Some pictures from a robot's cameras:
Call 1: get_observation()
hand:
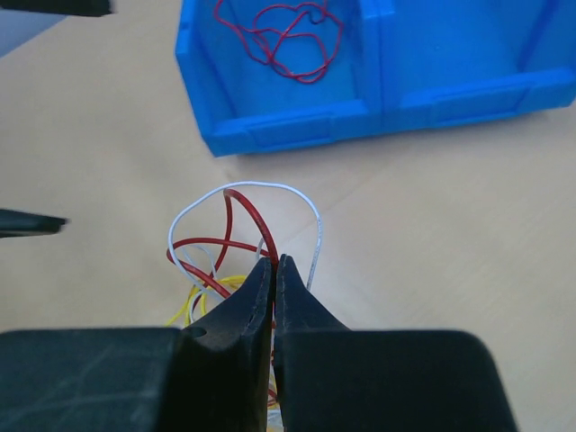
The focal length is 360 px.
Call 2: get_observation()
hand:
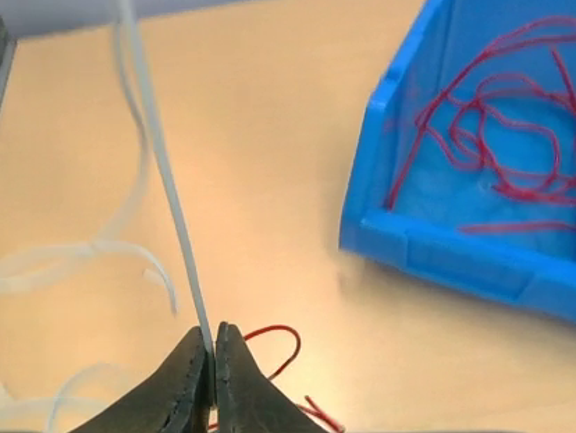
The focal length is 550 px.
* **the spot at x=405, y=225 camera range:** 33.0 cm.
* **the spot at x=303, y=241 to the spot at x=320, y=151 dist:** 9.5 cm.
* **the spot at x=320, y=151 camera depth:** 45.6 cm.
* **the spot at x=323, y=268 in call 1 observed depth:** 29.1 cm.
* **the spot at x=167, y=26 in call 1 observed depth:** 46.3 cm.
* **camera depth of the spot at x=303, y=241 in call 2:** 39.4 cm.
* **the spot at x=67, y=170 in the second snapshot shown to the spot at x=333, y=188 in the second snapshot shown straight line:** 22.3 cm.
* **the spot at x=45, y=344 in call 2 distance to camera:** 34.4 cm.
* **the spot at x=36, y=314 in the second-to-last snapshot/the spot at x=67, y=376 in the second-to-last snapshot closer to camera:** The spot at x=67, y=376 in the second-to-last snapshot.
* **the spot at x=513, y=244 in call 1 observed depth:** 27.1 cm.
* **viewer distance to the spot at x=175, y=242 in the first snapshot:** 32.2 cm.
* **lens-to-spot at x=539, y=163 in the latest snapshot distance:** 42.9 cm.
